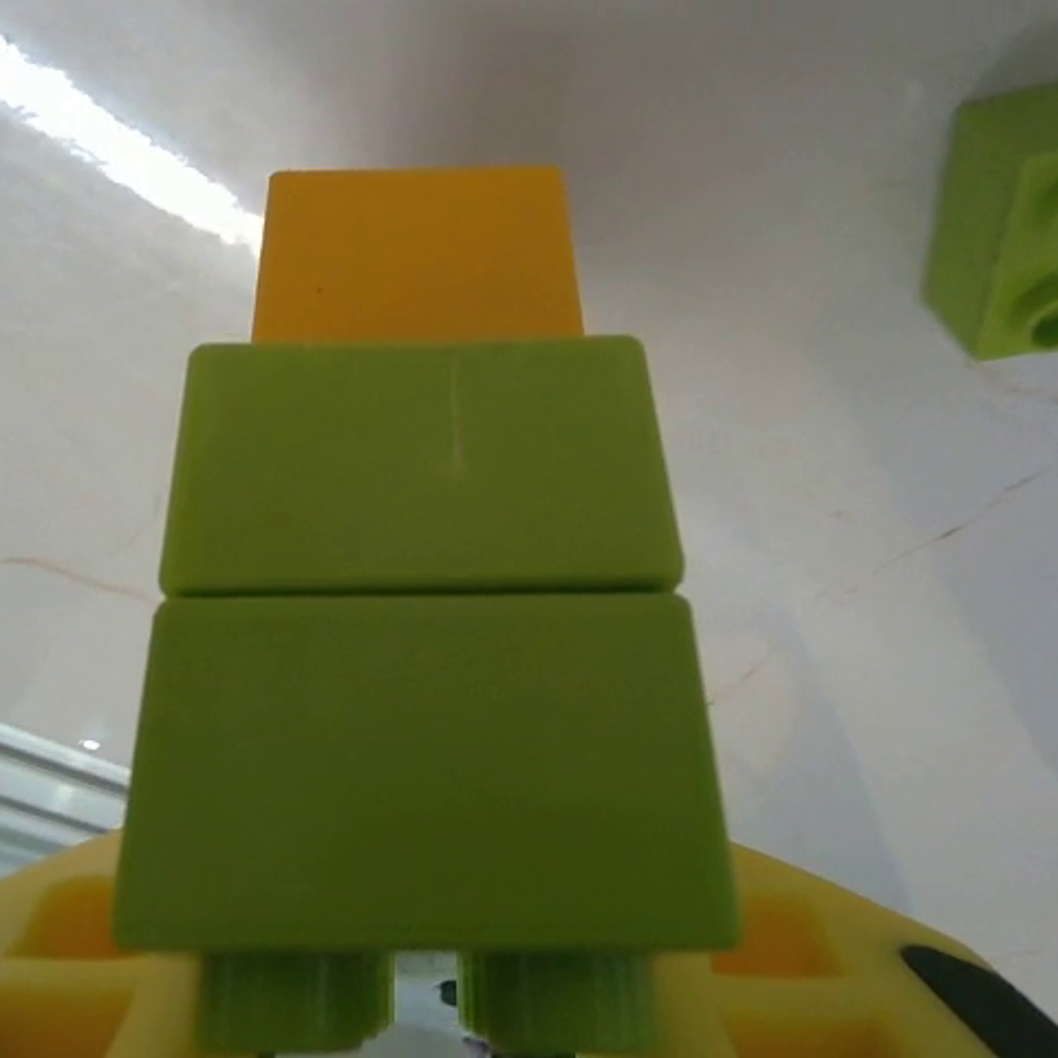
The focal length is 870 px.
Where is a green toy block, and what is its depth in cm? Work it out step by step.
Position in the image: (1023, 263)
Opposite edges: (1022, 91), (1022, 351)
Size in pixels = 351 - 91 = 260 px
True size ≈ 3.5 cm
Distance from the camera = focal length × true size / size in pixels = 870 × 3.5 / 260 = 11.7 cm
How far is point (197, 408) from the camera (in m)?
0.07
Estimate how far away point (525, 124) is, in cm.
12.3
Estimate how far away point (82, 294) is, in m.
0.14
